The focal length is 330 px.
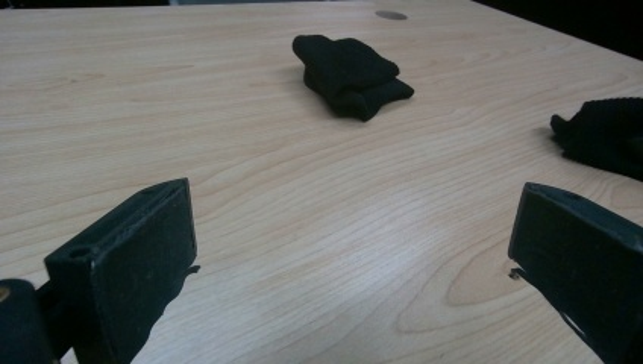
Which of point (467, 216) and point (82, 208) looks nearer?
point (82, 208)

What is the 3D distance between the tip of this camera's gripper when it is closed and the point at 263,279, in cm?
6.0

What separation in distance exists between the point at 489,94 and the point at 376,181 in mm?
190

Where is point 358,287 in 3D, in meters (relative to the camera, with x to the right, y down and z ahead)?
(0.017, 0.047, 0.147)

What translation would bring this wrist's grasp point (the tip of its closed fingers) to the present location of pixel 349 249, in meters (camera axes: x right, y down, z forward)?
(0.004, 0.026, 0.049)

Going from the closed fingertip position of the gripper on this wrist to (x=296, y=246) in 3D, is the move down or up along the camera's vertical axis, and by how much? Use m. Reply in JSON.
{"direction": "down", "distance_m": 0.024}

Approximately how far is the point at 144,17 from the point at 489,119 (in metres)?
0.40

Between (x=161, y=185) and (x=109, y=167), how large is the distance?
135mm

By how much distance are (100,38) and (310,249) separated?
0.33 meters

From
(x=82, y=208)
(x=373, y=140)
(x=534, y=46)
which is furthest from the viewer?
(x=534, y=46)

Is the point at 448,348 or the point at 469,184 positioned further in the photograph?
the point at 469,184

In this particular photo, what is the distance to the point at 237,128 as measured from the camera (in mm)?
233

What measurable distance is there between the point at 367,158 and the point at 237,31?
0.26 meters

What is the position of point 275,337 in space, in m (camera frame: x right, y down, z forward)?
(-0.018, 0.060, 0.128)

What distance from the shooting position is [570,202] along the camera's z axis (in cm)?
7.7

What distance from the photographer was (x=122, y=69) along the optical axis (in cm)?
28.4

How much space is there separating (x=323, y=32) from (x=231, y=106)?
0.21m

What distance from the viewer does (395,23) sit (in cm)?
46.9

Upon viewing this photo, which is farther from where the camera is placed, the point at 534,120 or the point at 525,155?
the point at 534,120

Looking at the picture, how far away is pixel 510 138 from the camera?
0.848 ft

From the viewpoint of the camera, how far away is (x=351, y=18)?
466 millimetres

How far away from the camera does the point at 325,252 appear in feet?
0.53

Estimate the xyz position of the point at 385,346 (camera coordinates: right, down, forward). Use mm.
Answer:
(25, 65, 129)

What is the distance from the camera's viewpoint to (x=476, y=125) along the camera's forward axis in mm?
269

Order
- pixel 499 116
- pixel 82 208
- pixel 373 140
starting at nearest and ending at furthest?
pixel 82 208 < pixel 373 140 < pixel 499 116

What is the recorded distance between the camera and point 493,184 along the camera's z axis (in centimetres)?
21.3

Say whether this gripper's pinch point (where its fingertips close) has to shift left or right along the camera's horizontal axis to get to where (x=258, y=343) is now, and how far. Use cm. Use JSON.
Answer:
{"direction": "left", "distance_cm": 3.4}
